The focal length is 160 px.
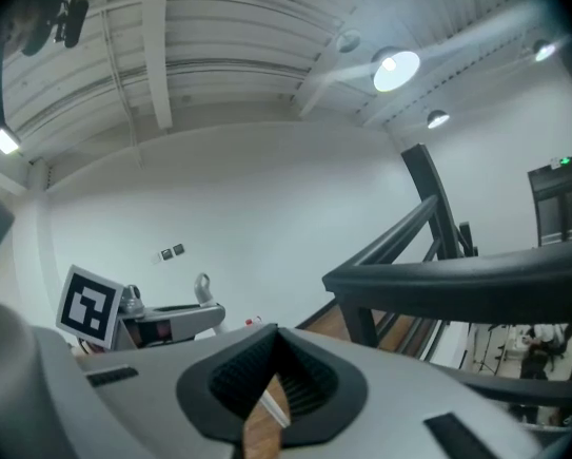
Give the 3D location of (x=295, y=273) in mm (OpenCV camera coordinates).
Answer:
(114, 520, 1825)

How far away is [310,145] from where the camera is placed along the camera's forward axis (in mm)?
2352

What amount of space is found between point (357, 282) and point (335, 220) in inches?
81.46

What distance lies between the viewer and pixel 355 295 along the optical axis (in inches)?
11.65

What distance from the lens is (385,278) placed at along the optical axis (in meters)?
0.238

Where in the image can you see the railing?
[468, 273]

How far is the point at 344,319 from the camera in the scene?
347 millimetres

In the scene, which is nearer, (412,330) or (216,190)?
(412,330)

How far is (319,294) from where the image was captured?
1912mm

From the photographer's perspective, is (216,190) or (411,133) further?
(411,133)

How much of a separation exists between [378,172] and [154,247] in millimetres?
4026

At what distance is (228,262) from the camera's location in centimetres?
152.7

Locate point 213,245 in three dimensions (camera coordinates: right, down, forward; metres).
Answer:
(-0.727, 0.152, 1.495)

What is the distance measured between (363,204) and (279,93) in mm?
2234

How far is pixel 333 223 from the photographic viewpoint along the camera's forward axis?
2.229 metres

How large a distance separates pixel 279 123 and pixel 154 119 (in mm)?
1662

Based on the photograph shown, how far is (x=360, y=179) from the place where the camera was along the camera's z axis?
275.0 centimetres

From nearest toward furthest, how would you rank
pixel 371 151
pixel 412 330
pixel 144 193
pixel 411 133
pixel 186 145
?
pixel 412 330 → pixel 144 193 → pixel 186 145 → pixel 371 151 → pixel 411 133
